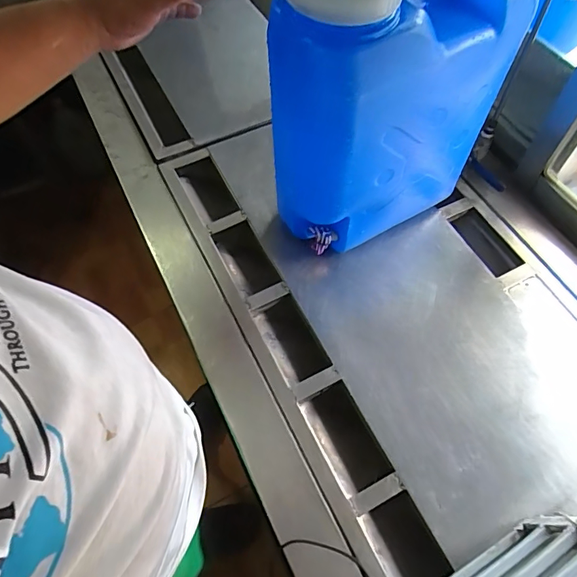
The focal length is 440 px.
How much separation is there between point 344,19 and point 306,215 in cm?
29.3

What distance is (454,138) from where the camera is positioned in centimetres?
59.7

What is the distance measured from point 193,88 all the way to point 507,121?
2.827 feet

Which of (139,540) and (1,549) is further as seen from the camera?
(139,540)

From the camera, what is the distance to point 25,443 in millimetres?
242

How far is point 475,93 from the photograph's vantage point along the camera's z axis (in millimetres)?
544

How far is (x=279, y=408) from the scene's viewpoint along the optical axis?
64.3cm

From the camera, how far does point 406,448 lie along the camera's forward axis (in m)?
0.604

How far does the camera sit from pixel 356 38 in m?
0.414

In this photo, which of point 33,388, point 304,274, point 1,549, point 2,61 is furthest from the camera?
point 304,274

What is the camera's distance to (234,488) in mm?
1098

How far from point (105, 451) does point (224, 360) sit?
408 mm

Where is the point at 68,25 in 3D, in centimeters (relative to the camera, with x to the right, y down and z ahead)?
(-19.2, -23.0, 39.0)

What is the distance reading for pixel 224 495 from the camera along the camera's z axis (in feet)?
3.595

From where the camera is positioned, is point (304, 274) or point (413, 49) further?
point (304, 274)

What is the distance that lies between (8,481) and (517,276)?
2.368 feet

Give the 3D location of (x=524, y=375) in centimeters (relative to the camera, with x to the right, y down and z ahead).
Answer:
(35.2, 13.0, 63.6)

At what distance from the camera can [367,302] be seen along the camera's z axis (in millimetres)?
714

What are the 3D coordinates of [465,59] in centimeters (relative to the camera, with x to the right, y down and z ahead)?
(20.9, -26.9, 50.5)

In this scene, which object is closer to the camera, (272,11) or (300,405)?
(272,11)

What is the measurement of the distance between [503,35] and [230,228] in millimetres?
507

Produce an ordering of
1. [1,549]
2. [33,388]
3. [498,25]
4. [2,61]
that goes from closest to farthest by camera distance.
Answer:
[1,549]
[33,388]
[2,61]
[498,25]

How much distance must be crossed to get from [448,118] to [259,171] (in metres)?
0.372
